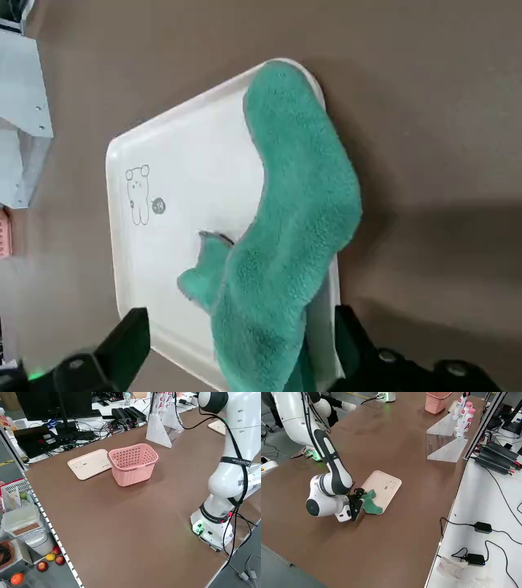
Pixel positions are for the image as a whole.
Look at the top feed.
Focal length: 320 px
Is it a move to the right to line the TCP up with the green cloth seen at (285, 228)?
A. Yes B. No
A. Yes
